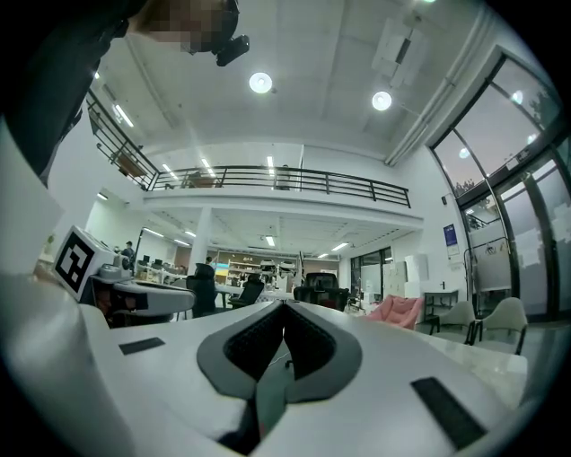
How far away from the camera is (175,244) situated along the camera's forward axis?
21.135ft

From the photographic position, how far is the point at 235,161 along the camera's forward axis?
15.870ft

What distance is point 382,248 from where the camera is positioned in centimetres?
440.0

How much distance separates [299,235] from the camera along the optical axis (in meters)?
4.583

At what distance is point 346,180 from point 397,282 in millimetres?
3174

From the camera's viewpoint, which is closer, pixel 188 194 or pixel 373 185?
pixel 188 194

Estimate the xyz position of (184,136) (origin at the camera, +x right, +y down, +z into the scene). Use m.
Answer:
(-3.742, -3.467, 3.789)

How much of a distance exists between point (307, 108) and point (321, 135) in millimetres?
993

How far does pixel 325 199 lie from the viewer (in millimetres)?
2747

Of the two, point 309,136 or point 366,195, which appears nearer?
point 366,195

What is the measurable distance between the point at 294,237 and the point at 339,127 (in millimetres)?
4155

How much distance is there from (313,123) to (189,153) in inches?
194.21

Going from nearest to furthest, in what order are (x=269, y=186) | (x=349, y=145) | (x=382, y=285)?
1. (x=269, y=186)
2. (x=349, y=145)
3. (x=382, y=285)

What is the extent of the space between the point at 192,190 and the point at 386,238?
5.970 metres

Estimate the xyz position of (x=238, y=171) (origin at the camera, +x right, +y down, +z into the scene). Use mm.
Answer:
(-1275, -1539, 3422)

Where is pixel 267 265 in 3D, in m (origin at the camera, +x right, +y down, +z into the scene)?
(-0.354, 0.709, 2.532)

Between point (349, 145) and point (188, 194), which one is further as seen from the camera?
point (349, 145)

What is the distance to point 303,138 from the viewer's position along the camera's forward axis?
3.760 metres

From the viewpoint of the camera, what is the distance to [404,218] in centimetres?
275.0

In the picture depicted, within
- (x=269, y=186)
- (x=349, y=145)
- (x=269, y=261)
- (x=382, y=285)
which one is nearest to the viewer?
(x=269, y=261)

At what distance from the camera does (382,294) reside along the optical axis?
162.84 inches

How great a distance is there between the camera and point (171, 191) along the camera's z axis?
2822mm

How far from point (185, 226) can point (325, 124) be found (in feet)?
20.461
